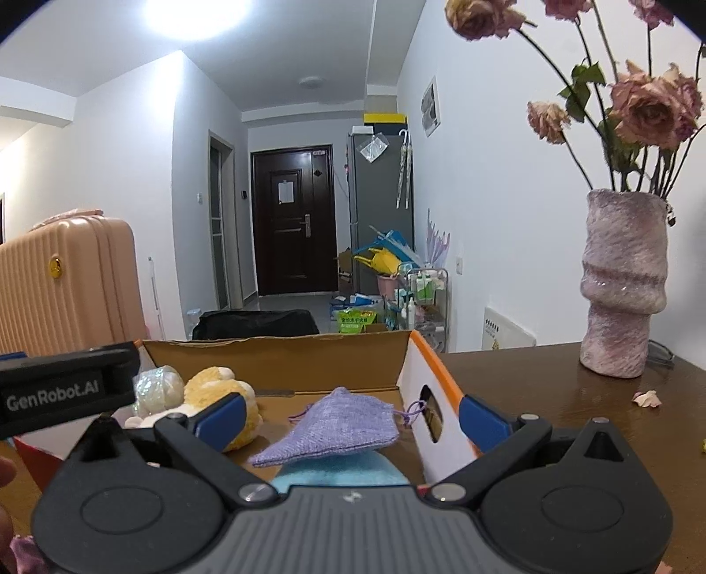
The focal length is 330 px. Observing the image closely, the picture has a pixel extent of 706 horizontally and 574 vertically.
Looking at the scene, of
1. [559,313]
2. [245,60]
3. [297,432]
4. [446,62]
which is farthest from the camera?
[245,60]

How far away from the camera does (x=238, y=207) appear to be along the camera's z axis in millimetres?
3812

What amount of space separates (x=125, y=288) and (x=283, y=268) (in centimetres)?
430.6

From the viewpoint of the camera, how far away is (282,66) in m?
2.601

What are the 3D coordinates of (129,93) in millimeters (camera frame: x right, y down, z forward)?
(-2023, -2023, 1914)

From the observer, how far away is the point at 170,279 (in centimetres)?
238.8

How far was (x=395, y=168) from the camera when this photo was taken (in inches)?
104.86

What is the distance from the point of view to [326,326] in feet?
10.671

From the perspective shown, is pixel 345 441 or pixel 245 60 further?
pixel 245 60

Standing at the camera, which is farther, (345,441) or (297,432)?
(297,432)

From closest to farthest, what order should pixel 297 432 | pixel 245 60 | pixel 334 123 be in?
pixel 297 432, pixel 245 60, pixel 334 123

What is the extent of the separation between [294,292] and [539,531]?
4735 millimetres

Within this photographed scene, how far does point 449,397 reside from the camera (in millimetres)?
215

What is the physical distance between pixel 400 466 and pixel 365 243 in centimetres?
270.8

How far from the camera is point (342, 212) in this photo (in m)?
4.381

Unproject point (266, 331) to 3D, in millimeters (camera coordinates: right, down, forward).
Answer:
(-310, 48, 1143)

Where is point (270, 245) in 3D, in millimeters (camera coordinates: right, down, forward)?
(-1179, -1027, 4492)

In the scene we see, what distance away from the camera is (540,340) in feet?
2.990

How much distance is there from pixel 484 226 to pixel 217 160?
3.300 meters

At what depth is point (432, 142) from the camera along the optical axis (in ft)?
6.303

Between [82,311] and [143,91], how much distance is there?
298.8cm

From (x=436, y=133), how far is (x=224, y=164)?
9.069 ft

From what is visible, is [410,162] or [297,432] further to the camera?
[410,162]
